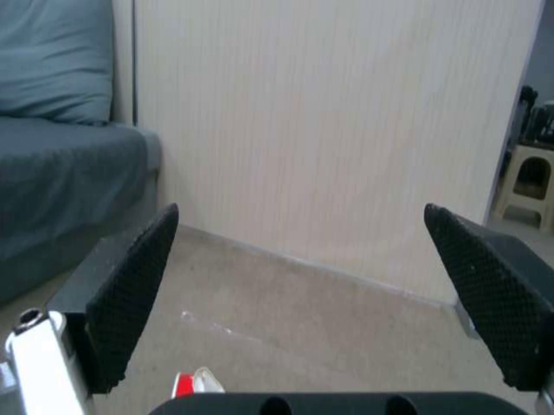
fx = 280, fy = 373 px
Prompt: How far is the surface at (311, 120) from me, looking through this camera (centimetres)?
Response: Around 95.0cm.

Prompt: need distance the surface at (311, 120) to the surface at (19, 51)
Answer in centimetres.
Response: It comes to 97.1cm.

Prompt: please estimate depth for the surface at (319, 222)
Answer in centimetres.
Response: Close to 102.5cm.

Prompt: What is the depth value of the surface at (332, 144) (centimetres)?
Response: The camera is 95.0cm from the surface at (332, 144).

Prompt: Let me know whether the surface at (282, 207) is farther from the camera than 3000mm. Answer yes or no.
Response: No.

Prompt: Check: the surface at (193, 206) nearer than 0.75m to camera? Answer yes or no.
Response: No.

